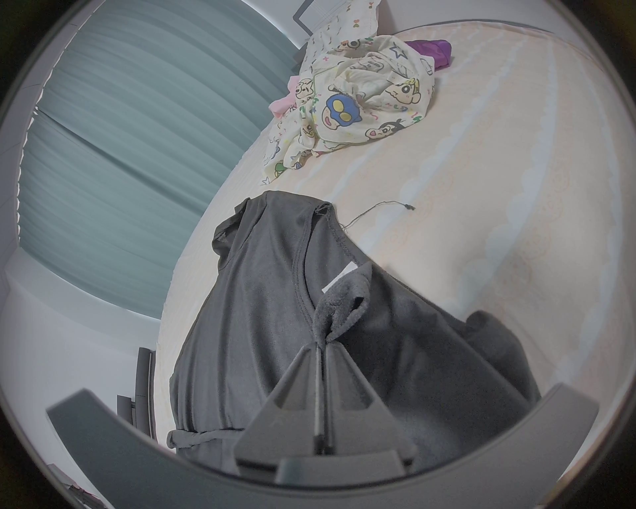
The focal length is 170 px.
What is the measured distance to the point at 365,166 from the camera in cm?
16.7

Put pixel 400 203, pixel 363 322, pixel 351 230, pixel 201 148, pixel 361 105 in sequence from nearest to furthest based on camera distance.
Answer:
1. pixel 363 322
2. pixel 400 203
3. pixel 351 230
4. pixel 361 105
5. pixel 201 148

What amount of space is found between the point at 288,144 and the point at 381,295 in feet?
0.88

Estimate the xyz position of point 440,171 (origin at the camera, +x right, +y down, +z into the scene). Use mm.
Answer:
(98, -66, 111)

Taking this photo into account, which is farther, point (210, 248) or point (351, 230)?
point (210, 248)

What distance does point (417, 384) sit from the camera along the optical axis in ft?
0.23

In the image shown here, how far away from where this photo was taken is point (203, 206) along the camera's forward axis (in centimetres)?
134.5

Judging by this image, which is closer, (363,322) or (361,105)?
(363,322)

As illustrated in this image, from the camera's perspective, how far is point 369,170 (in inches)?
6.33

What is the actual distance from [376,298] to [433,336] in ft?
0.13

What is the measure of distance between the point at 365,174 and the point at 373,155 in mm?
28

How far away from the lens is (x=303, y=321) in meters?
0.14

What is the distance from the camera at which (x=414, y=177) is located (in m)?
0.12

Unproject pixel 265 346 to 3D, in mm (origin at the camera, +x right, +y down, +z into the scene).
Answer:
(-50, 88, 149)

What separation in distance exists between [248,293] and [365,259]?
144 millimetres

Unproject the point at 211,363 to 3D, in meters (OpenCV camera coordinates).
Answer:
(-0.158, 0.162, 0.204)

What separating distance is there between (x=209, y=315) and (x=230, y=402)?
16.0 cm

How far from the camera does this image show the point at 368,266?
0.12 metres

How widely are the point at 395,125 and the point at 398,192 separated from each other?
0.10m

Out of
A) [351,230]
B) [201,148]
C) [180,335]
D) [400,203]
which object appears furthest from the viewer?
[201,148]

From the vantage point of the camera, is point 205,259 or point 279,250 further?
point 205,259

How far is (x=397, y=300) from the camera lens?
0.10m

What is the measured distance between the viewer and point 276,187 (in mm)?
297
